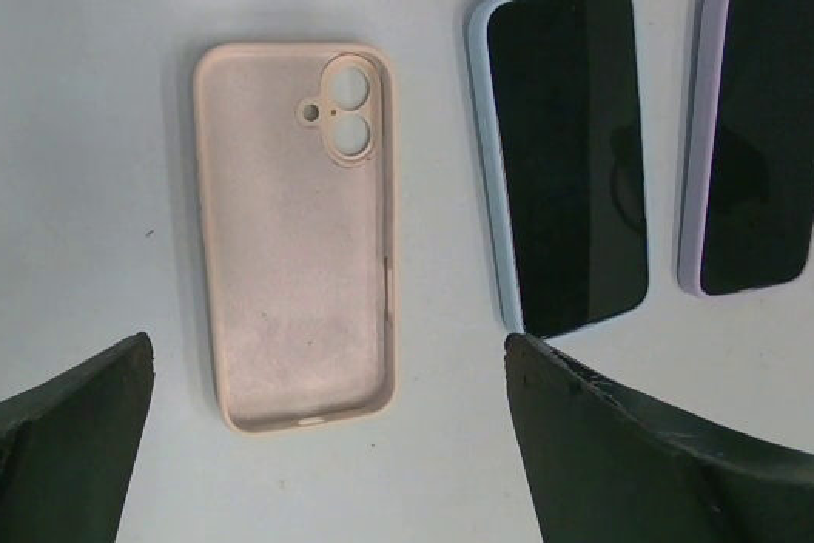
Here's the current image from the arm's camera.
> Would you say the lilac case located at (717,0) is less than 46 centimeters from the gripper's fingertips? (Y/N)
Y
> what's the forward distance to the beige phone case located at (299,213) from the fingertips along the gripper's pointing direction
91 millimeters from the fingertips.
